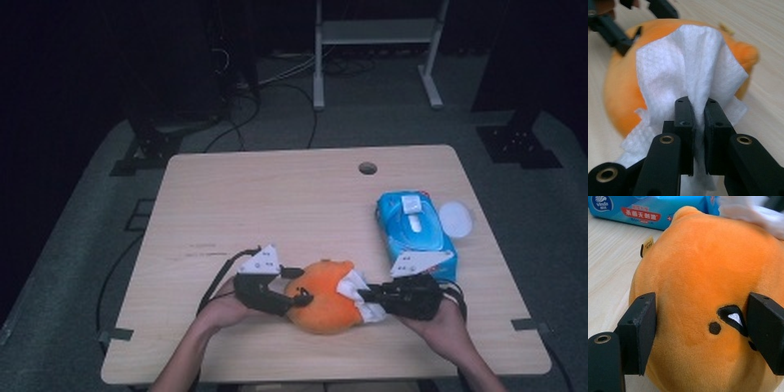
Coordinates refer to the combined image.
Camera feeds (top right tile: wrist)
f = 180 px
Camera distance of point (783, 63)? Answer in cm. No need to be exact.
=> 23 cm, roughly.
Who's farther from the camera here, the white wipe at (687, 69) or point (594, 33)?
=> Point (594, 33).
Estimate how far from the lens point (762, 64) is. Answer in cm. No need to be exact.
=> Maybe 23 cm.
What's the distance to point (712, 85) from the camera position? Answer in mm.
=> 111 mm or so.
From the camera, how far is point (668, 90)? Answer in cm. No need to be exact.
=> Estimated at 11 cm.
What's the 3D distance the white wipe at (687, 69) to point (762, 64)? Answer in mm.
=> roughly 163 mm
